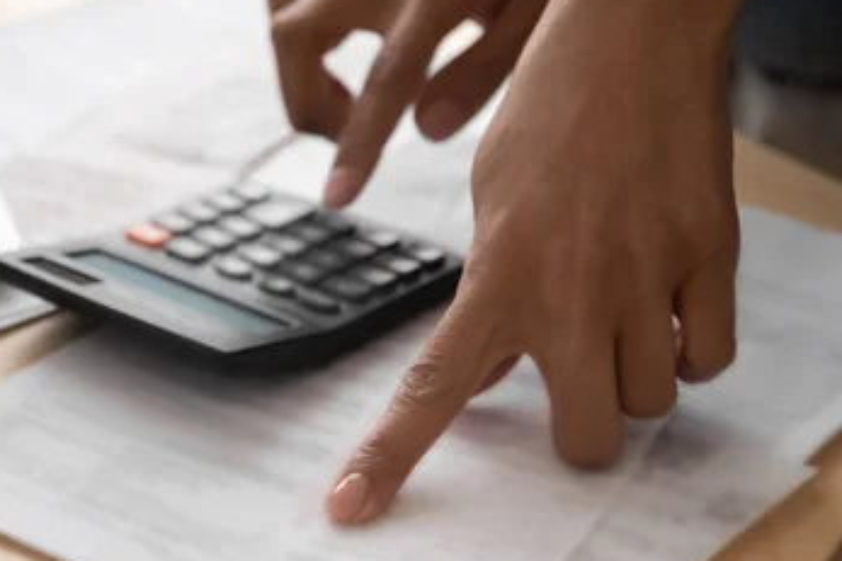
Question: Looking at this picture, how long is the calculator keypad (mm)?
Answer: around 96 millimeters

Question: distance camera the calculator keypad
Report lengths in mm.
Answer: around 830 millimeters

Question: Measure how far the calculator keypad at column 287, row 248 and the calculator at column 246, row 280 are from each other. Report lengths in mm.
Answer: around 22 millimeters

